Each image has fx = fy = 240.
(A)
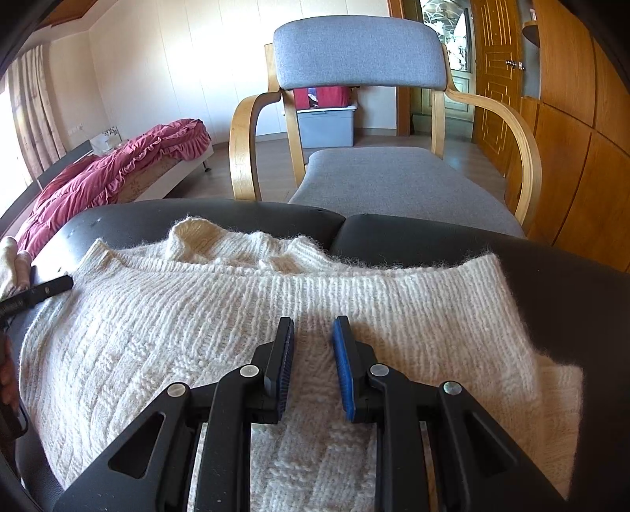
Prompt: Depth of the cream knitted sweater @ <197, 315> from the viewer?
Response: 125 mm

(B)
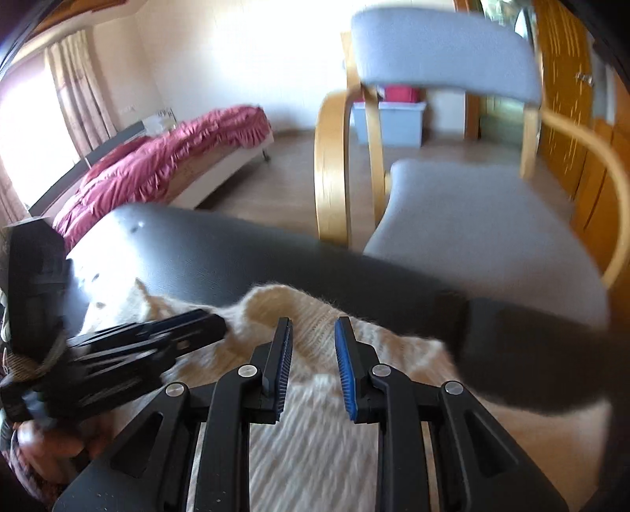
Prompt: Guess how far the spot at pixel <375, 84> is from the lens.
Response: 416 mm

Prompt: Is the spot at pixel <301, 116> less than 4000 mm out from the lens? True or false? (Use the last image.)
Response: true

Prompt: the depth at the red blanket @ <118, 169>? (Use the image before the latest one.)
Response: 961 mm

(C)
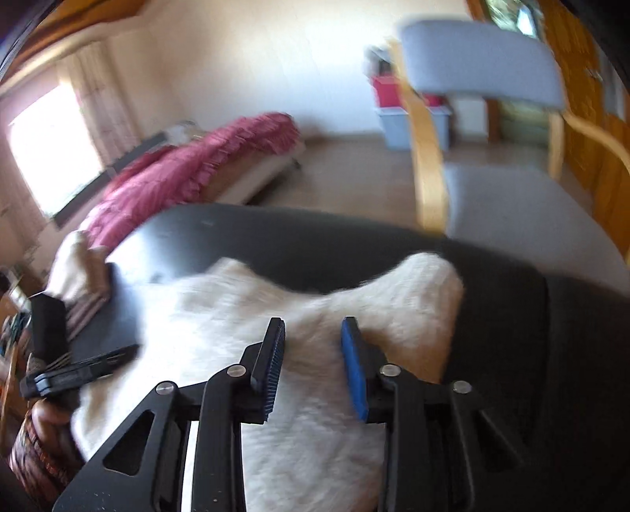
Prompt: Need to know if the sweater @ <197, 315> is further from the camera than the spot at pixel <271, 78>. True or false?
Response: false

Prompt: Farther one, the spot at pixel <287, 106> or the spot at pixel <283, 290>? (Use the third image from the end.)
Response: the spot at pixel <287, 106>

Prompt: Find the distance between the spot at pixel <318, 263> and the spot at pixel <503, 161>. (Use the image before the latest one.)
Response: 2040 mm

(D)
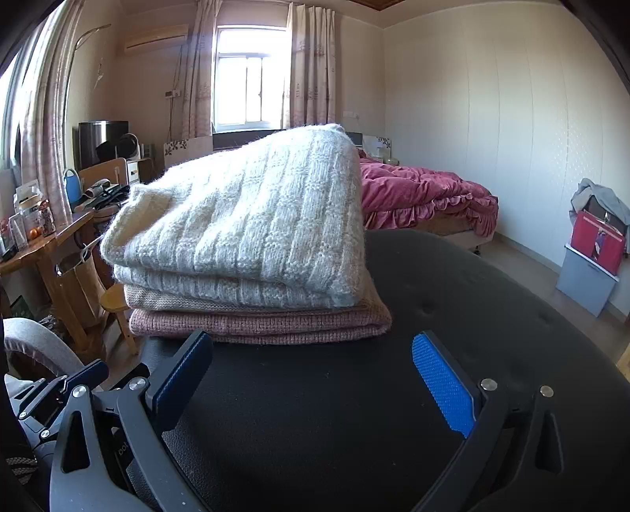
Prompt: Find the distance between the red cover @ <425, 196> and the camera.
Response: 1019 mm

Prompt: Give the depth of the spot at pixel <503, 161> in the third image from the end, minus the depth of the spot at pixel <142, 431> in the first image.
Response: 1283 mm

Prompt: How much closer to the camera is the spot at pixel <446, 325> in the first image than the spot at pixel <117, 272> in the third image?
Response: 326 mm

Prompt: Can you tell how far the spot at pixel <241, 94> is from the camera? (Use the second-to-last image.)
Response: 2297 mm

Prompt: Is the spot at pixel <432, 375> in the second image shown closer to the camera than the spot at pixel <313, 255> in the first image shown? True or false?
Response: true

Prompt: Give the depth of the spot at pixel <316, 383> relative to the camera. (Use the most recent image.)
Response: 196 mm

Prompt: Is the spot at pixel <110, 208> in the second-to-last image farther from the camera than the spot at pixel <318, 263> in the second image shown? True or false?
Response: true

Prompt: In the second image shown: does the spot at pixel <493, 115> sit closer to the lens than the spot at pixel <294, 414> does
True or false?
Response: false

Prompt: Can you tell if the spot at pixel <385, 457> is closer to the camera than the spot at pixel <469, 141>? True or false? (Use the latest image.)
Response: true

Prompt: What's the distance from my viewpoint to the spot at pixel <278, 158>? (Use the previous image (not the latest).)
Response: 1634 mm

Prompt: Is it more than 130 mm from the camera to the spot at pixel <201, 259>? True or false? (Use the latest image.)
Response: true

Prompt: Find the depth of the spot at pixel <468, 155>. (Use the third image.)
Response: 1424 mm

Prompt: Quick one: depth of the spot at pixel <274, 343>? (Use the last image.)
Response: 235 mm

